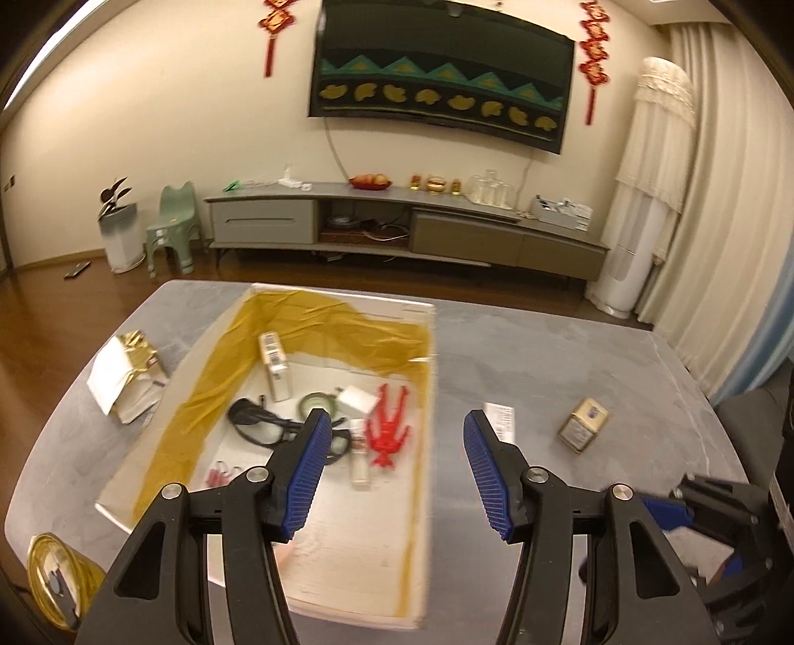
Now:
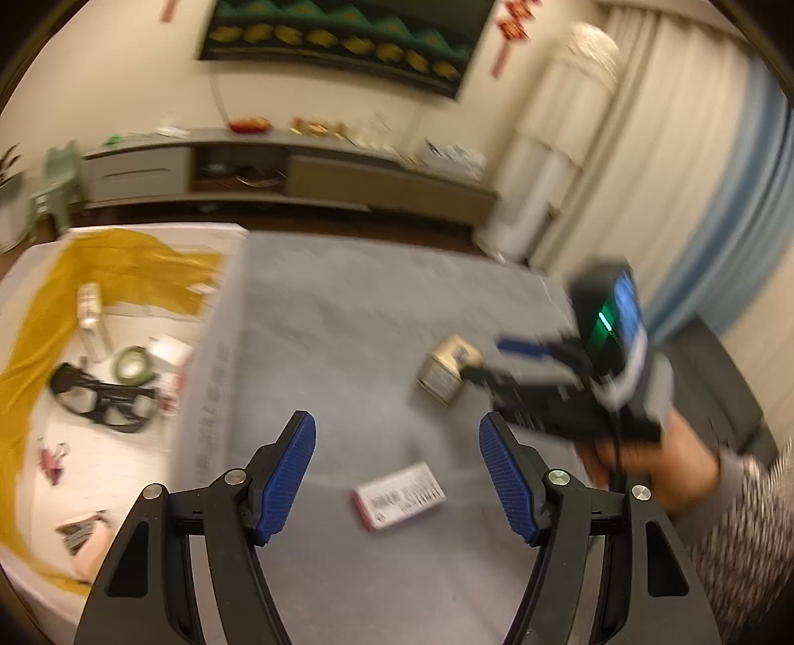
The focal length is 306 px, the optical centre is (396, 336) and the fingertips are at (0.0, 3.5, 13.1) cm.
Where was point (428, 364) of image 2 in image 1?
[568, 421]
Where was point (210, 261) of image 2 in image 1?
[404, 330]
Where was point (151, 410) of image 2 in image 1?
[344, 448]
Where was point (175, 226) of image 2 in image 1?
[367, 296]
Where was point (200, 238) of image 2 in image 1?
[396, 311]
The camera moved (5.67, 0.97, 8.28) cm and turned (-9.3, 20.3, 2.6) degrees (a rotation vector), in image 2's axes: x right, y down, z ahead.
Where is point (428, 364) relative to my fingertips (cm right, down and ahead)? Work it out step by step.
Match in image 1: (568, 421)
Lens distortion: too large to triangulate
Depth ≈ 31.1 cm
Right of the camera = (x − centre x) × depth ÷ focal length = (428 − 396) × 31.1 ÷ 306 = 3.3 cm
Down from the camera = (y − centre y) × depth ÷ focal length = (364 − 336) × 31.1 ÷ 306 = 2.8 cm
Offset = (right, down, depth) − fingertips = (3.3, 2.8, 31.1) − (0.0, 3.5, 13.1) = (3.3, -0.7, 18.0) cm
Between the fingers? no
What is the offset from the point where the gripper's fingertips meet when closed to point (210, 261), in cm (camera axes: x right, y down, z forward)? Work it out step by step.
Match in image 1: (404, 330)
Lens distortion: too large to triangulate
Depth ≈ 24.6 cm
Right of the camera ≈ -17.8 cm
Down from the camera ≈ -7.2 cm
Offset = (right, down, depth) − fingertips = (-17.8, -7.2, 24.6) − (0.0, 3.5, 13.1) = (-17.8, -10.7, 11.5) cm
Between the fingers? no
